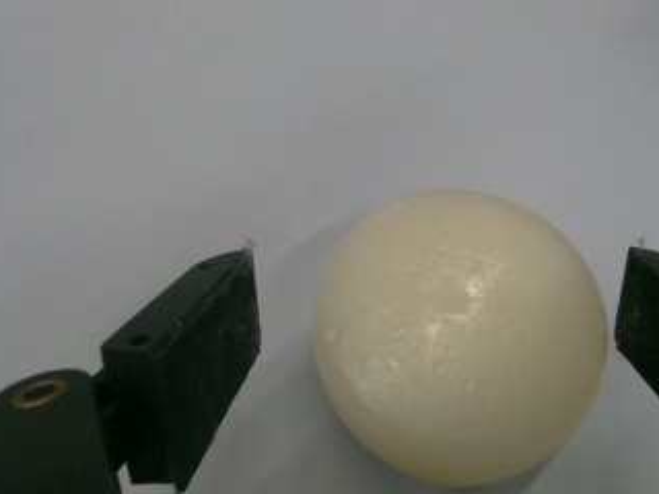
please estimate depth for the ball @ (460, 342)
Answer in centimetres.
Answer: 9.0 cm
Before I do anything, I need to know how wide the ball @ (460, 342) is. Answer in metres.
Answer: 0.063 m
